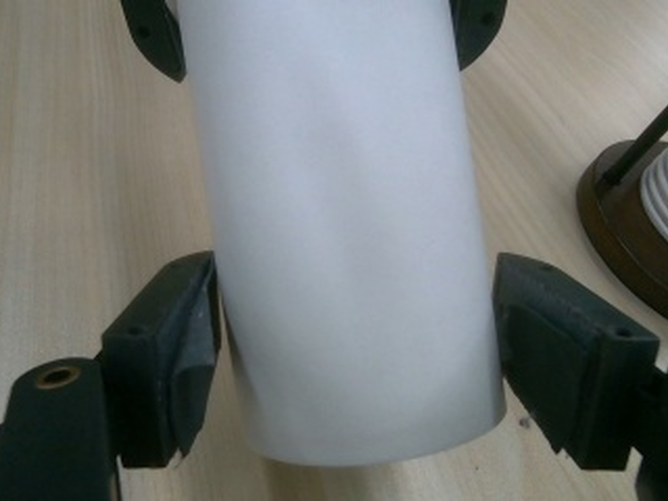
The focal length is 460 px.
Give an estimate of the distance between pixel (211, 153) and pixel (589, 451). Answer in inches. Just the number.
2.8
nearer the camera? pixel (487, 165) or pixel (589, 451)
pixel (589, 451)
Find the real distance, not the image one, between pixel (554, 322) and pixel (560, 165). Answer in inches. Just the number.
7.0
Give me the depth of pixel (554, 322). Answer in inches. Just the number.
2.7
What's the z-distance of pixel (658, 99) from the camera? Answer in inches. Just the number.
10.8
Determine the additional camera distance of pixel (560, 165) over pixel (397, 234). Answer in inches. Just the number.
6.2
Measure the straight-line distance from pixel (397, 234) to pixel (487, 165). Answer in inches. Just the number.
6.5
